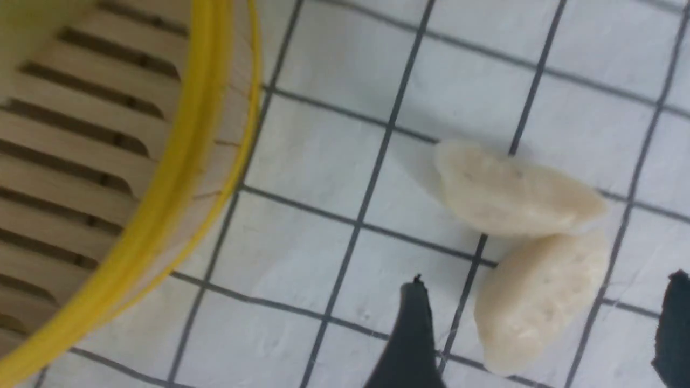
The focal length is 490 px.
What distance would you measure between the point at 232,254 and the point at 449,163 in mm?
91

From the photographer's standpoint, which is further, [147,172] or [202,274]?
[202,274]

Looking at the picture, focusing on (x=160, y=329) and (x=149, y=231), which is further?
(x=160, y=329)

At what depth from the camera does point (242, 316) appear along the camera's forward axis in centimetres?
19.3

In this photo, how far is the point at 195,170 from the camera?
134 millimetres

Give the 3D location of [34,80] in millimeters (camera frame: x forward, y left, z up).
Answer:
(172, 113, 43)

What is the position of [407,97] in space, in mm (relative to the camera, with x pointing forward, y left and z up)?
(195, -21, 42)

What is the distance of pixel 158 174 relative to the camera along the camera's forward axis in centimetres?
13.0

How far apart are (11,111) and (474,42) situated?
174 mm

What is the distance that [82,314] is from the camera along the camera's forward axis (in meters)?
0.13

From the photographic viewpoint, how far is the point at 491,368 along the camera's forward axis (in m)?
0.19

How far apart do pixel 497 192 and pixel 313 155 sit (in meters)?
0.07

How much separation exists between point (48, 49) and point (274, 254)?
109mm

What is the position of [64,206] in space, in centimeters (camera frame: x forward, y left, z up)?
(16.8, 9.9, -0.1)

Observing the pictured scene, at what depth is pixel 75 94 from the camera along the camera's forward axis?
172 mm

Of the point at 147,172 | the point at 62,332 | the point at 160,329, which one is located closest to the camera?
the point at 62,332

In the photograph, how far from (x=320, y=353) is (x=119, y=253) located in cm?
9.5

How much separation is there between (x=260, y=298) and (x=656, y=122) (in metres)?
0.17

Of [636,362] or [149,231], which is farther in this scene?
[636,362]

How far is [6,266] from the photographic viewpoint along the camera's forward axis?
0.16 meters

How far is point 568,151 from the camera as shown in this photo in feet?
0.65

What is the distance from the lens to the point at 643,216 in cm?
19.8

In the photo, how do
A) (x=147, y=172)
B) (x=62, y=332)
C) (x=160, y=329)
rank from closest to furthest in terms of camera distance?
(x=62, y=332), (x=147, y=172), (x=160, y=329)
